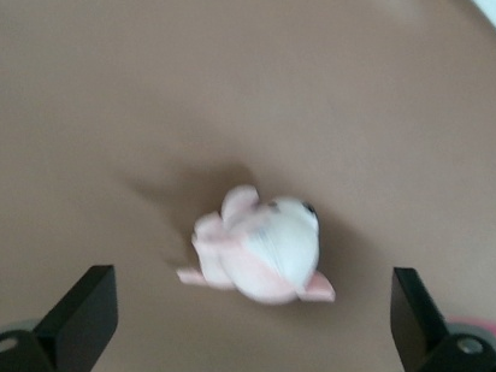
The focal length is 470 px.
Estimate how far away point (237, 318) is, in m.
0.638
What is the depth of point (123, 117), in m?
0.546
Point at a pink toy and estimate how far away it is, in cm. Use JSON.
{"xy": [257, 248], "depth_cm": 45.0}
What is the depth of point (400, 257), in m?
0.702
